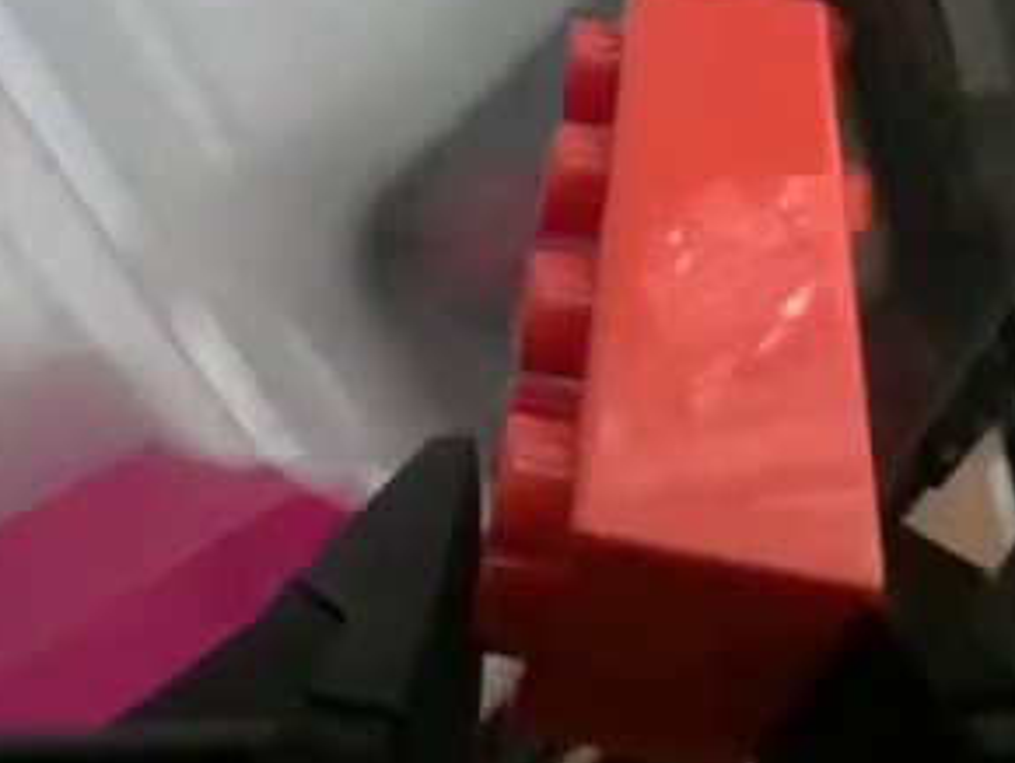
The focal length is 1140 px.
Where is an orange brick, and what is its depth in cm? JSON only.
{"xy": [708, 372], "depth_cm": 7.6}
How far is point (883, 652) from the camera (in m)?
0.068
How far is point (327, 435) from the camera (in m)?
0.297
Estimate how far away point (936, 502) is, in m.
0.490
